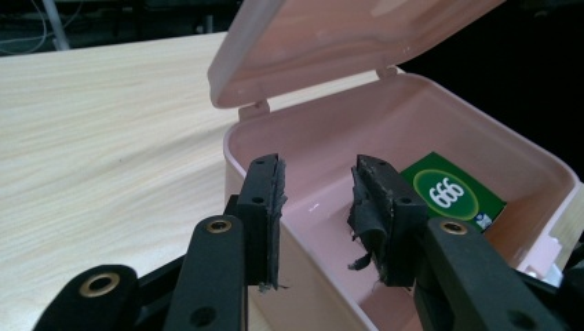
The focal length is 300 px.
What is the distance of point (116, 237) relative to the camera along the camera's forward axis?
251 millimetres

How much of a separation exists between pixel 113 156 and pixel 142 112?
0.079 meters

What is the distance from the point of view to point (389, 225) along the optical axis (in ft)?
0.247

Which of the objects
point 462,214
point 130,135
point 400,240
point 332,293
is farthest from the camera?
point 130,135

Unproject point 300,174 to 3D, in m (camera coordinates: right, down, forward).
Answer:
(0.008, 0.008, 0.281)

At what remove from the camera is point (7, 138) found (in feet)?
0.987

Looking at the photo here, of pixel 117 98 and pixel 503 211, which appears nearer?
pixel 503 211

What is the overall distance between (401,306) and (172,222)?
0.694 ft

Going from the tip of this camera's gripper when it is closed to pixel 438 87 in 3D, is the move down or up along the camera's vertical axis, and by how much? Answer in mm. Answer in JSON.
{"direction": "up", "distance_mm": 74}

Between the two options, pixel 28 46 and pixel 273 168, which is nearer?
pixel 273 168

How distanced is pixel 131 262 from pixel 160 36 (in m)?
1.792

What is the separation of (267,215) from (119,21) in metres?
1.956

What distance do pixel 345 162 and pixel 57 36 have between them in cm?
163.5

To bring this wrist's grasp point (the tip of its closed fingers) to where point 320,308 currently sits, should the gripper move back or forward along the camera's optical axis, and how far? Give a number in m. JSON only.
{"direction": "forward", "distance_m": 0.029}

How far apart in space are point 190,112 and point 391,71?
247 millimetres

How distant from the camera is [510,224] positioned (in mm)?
226

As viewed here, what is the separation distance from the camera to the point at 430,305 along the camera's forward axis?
0.218ft

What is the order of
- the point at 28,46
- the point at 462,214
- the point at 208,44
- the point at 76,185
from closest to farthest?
the point at 462,214 → the point at 76,185 → the point at 208,44 → the point at 28,46

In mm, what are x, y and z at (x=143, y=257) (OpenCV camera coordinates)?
(-122, 75, 244)

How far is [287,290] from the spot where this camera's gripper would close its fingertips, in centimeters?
8.8

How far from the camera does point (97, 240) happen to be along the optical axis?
0.246 meters

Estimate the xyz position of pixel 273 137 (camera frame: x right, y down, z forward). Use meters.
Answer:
(-0.013, -0.020, 0.215)

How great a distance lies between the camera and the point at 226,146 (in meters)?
0.166

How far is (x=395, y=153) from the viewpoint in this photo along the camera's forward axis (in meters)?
0.314

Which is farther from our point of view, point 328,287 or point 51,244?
point 51,244

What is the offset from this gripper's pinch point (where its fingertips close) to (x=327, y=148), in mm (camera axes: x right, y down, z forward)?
(22, -18, 165)

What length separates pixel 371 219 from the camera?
8.0 cm
